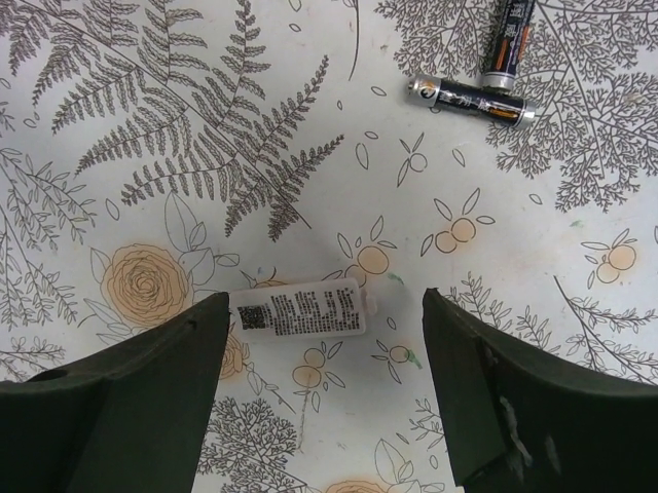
[request] Give me the depth of the spot at (498, 257). Use a full sentence.
[reply] From the lens, the spot at (498, 257) is about 0.157 meters away.
[request] Identify the one closer to the camera: the spot at (380, 148) or the spot at (21, 320). Use a full sentence.
[reply] Looking at the spot at (380, 148) and the spot at (21, 320), what sits nearer the lens is the spot at (380, 148).
[request] Not the pixel distance, the real one: how far is the spot at (21, 320) from the spot at (498, 257)? Reply in plain English.
[reply] Straight-line distance, the spot at (21, 320) to the spot at (498, 257): 0.213 meters.
[request] Depth order question: does the spot at (633, 87) come after the spot at (226, 371) going away from the camera?
[reply] no
[request] Where along the depth axis is the spot at (97, 92), counting from the camera? Use a full sentence.
[reply] The range from the camera to the spot at (97, 92) is 0.156 meters.
